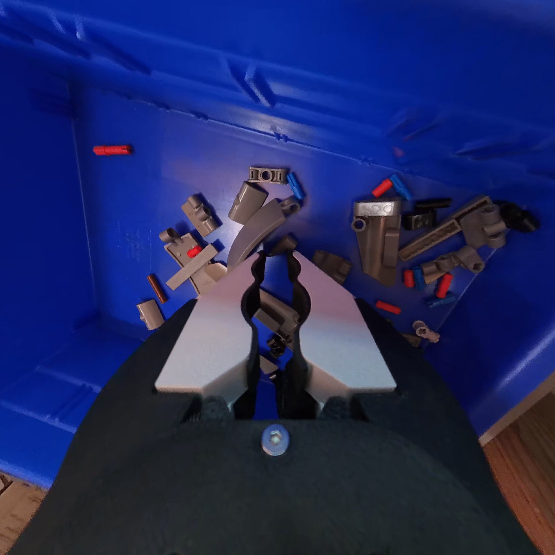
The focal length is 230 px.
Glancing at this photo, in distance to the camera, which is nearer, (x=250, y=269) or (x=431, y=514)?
(x=431, y=514)

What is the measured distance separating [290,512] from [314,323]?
50 millimetres

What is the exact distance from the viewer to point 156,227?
16.3 centimetres

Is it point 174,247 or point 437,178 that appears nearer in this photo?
point 437,178

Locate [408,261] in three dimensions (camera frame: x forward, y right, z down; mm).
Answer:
(141, 79, -10)

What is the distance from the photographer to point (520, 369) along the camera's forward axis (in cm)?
10.3

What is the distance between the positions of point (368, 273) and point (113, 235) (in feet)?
0.60

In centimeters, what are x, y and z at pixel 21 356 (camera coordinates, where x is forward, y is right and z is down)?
(16.0, -17.6, 5.5)

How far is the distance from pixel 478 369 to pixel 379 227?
8.9 cm

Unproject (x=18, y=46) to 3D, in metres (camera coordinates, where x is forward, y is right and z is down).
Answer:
(0.093, -0.103, -0.092)

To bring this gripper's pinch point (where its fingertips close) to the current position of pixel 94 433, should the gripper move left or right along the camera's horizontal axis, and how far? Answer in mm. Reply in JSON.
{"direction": "left", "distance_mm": 42}

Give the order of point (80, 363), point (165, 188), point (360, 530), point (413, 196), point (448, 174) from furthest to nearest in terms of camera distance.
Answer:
point (80, 363) > point (165, 188) > point (413, 196) > point (448, 174) > point (360, 530)

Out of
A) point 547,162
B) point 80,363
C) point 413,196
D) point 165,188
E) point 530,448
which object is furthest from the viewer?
point 530,448

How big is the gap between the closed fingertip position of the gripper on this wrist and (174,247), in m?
0.07

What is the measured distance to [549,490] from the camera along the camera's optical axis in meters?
0.25

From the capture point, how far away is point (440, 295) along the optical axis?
0.460 feet

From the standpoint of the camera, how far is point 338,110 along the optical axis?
2.67 inches

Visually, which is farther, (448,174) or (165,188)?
(165,188)

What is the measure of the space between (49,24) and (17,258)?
0.446 feet

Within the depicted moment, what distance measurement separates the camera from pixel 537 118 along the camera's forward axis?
0.151ft

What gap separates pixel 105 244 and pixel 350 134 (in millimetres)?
184

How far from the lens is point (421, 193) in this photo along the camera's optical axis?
12.3cm

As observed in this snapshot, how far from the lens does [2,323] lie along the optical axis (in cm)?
14.5

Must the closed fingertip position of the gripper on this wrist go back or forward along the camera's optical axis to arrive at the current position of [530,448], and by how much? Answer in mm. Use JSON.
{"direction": "forward", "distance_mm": 132}

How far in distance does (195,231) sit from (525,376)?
0.19m

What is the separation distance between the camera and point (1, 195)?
0.12 m

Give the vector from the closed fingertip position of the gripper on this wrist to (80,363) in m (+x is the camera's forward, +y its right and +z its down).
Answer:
(0.029, -0.152, 0.082)
